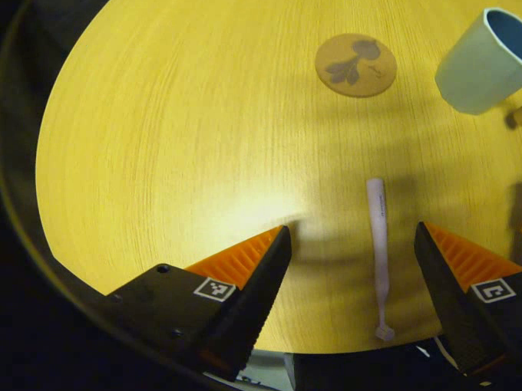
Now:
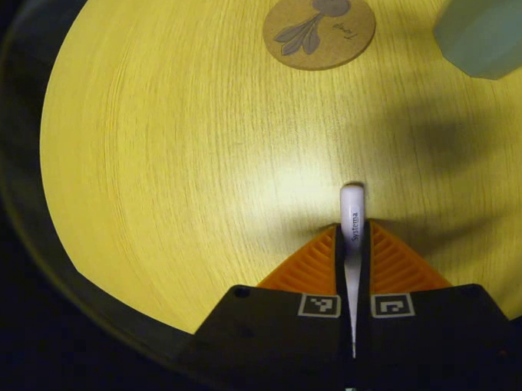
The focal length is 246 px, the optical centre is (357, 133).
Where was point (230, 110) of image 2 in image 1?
[286, 119]
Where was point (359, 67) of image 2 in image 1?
[385, 99]
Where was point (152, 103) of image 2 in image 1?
[206, 102]
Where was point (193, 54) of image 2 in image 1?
[252, 68]
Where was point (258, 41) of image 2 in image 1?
[310, 68]
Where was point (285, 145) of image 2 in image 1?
[330, 149]
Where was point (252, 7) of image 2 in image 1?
[305, 40]
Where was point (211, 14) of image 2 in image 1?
[268, 38]
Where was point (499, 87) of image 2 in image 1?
[479, 120]
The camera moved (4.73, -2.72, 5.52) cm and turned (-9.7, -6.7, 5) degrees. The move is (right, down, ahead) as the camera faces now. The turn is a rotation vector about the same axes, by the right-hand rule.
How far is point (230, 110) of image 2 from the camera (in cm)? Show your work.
In image 1: (286, 119)
Lens distortion: too large to triangulate
Depth by eye ≈ 15.2 cm
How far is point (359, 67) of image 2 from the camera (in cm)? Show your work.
In image 1: (385, 99)
Lens distortion: too large to triangulate
Depth by eye ≈ 16.4 cm
